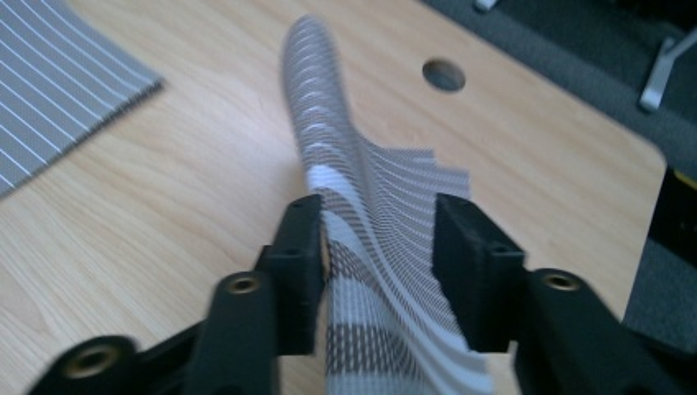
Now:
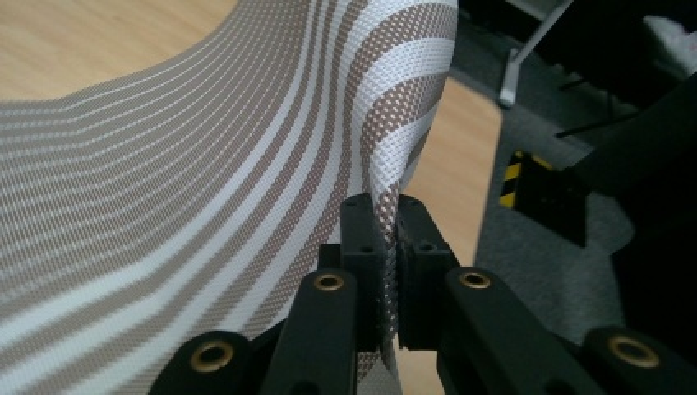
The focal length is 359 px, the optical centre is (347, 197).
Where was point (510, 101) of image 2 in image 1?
[654, 103]
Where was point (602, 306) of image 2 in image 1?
out of view
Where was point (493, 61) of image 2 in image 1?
[638, 53]
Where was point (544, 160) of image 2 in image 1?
[691, 177]
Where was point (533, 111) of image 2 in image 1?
[684, 115]
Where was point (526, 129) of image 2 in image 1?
[671, 138]
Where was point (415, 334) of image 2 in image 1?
on the gripper
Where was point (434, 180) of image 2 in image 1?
[584, 237]
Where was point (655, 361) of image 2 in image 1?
on the gripper
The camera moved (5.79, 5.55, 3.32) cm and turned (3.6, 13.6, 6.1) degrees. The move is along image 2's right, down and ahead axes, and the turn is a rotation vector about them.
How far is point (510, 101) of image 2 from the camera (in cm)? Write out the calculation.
In image 1: (654, 103)
Lens distortion: small
Without the rotation = (654, 103) rotated by (-3.6, -13.6, -6.1) degrees = (518, 116)
Parallax in y = 116 − 101 = 15 px
Pixels from centre = 116 − 197 = -81 px
Depth = (focal length × move down − pixels from centre × move ahead) / parallax = (359 × 5.55 − (-81) × 3.32) / 15 = (1992.45 − (-268.92)) / 15 = 2261.37 / 15 = 150.8 cm
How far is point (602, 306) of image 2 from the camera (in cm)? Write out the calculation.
In image 1: out of view, so can't triangulate
Estimated depth ≈ 112.8 cm
